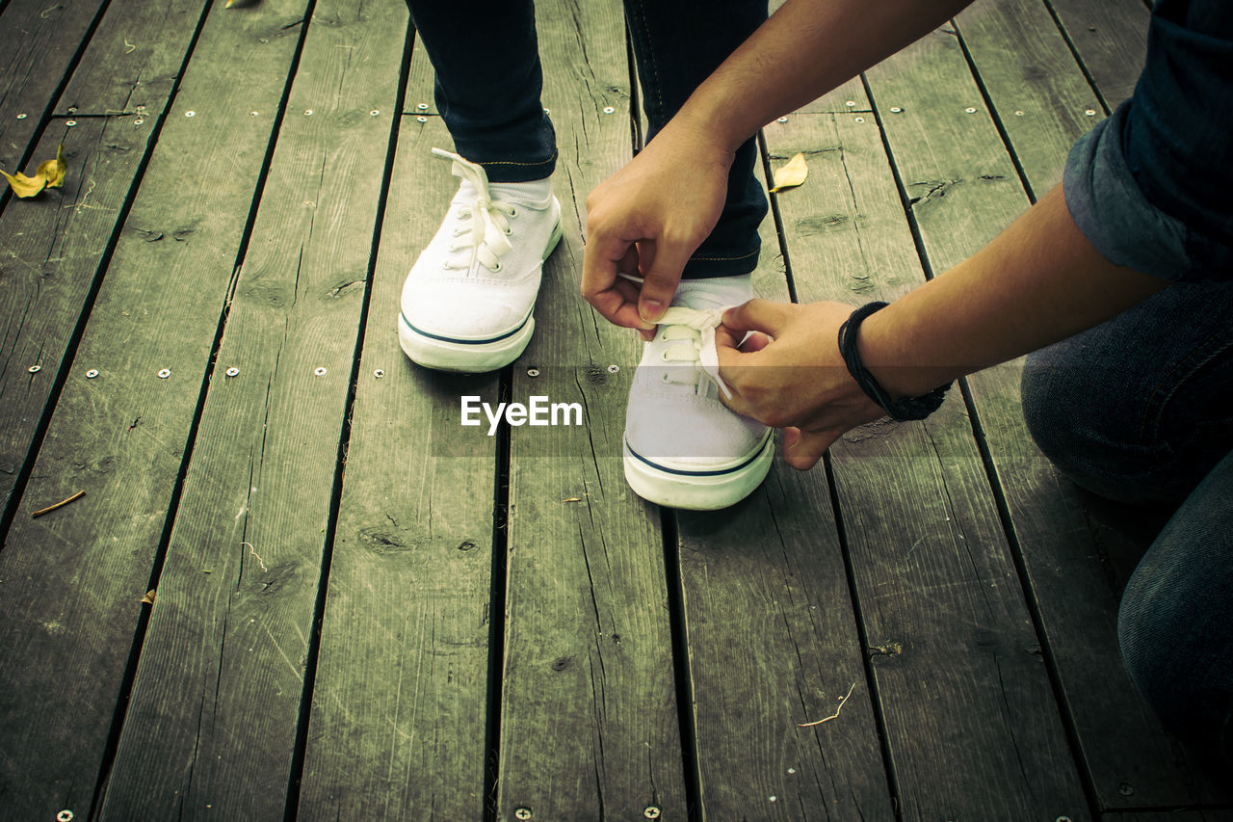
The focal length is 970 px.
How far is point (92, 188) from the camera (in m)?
0.998
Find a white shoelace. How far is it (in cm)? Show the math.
Position in the image: (480, 220)
Edge pixels: (466, 161), (489, 271)
Apparent size = √((489 − 466)² + (271 − 161)²) = 112 px
True size ≈ 9.8 cm
Distance = focal length × true size ÷ apparent size = 970 × 9.8 ÷ 112 = 84.9 cm
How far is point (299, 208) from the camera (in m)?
0.979
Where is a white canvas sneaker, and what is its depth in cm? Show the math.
Position in the image: (692, 410)
Edge pixels: (690, 281), (692, 509)
Apparent size = √((692 − 690)² + (509 − 281)²) = 228 px
True size ≈ 17.9 cm
Distance = focal length × true size ÷ apparent size = 970 × 17.9 ÷ 228 = 76.2 cm
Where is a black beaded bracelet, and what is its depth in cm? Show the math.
Position in the image: (872, 384)
Edge pixels: (842, 325), (920, 418)
Apparent size = √((920 − 842)² + (418 − 325)²) = 121 px
True size ≈ 7.7 cm
Distance = focal length × true size ÷ apparent size = 970 × 7.7 ÷ 121 = 61.7 cm
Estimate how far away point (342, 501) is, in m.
0.780
